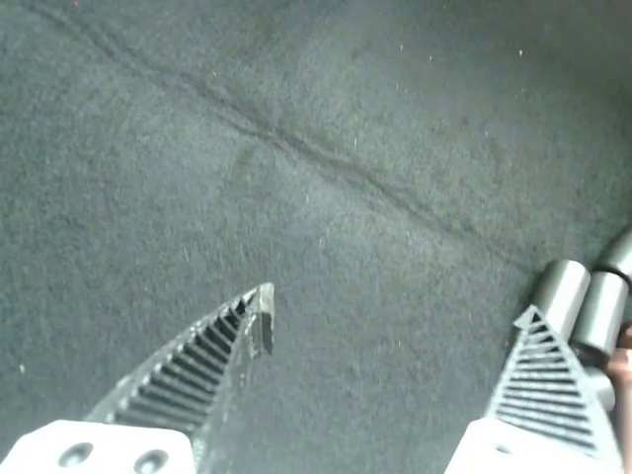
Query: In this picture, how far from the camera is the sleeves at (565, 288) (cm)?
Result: Approx. 18.8 cm.
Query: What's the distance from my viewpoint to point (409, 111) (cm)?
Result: Approx. 21.9 cm.
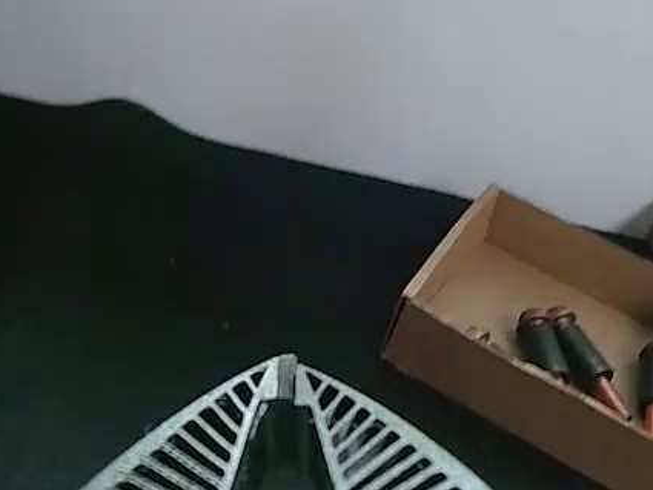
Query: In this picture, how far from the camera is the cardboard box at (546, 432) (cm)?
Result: Approx. 33.1 cm.
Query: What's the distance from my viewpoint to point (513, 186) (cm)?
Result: Approx. 49.8 cm.
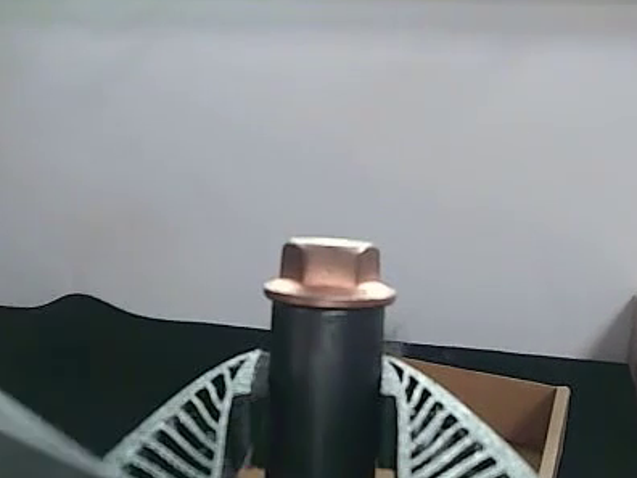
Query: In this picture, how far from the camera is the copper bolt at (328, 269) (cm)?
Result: Approx. 12.1 cm.
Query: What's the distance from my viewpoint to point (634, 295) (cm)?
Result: Approx. 46.5 cm.
